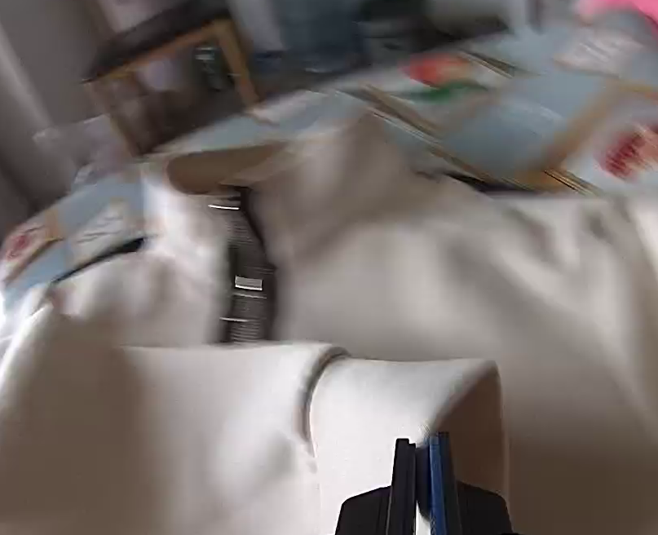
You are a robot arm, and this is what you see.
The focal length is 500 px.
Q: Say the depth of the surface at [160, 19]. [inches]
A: 50.6 in
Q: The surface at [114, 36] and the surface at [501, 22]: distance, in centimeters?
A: 131.8 cm
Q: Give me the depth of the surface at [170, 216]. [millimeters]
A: 324 mm
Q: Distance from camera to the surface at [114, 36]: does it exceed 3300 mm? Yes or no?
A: no
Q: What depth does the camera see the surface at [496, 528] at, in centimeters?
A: 7.8 cm
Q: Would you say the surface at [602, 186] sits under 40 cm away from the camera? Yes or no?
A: yes
